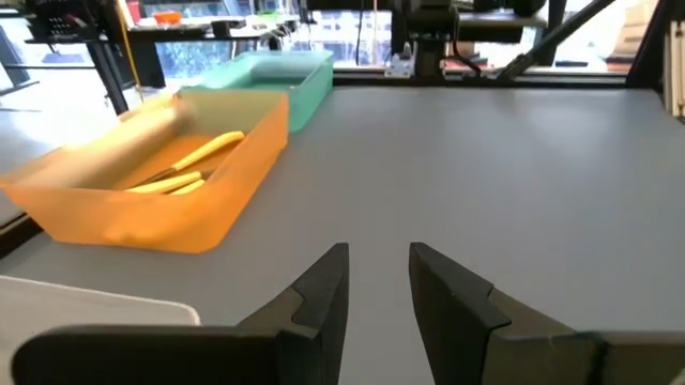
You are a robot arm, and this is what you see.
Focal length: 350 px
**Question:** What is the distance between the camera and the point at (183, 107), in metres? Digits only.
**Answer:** 0.500

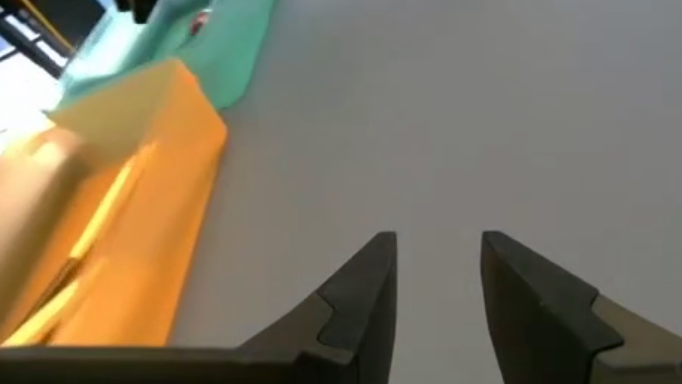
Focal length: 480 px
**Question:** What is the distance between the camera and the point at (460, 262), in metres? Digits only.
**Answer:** 0.228

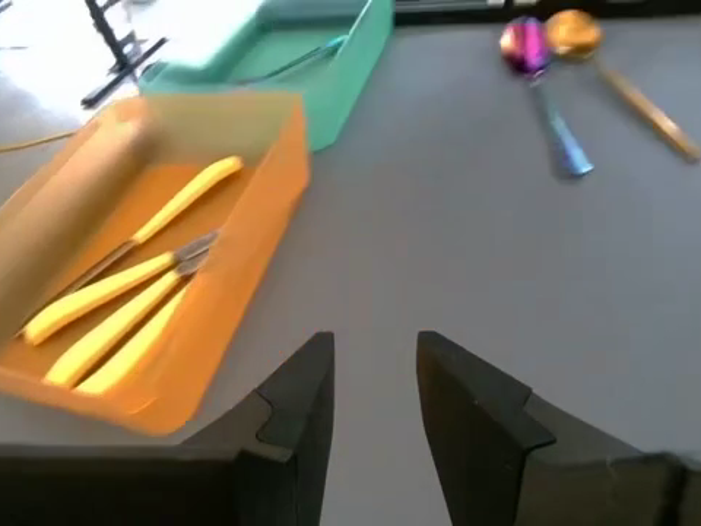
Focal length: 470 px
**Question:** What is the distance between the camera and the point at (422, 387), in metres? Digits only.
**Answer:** 0.100

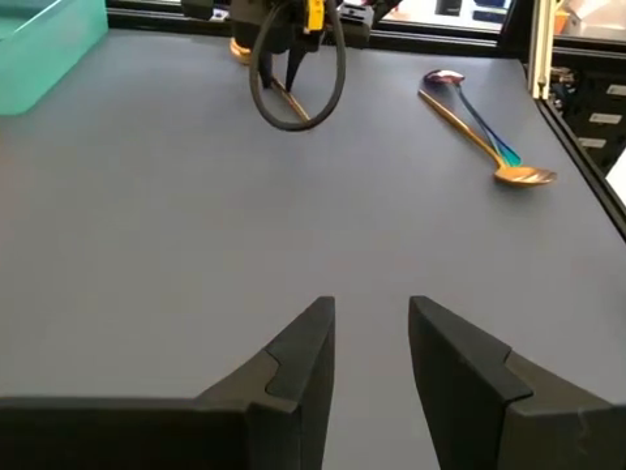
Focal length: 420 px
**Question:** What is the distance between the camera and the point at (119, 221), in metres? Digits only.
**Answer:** 0.321

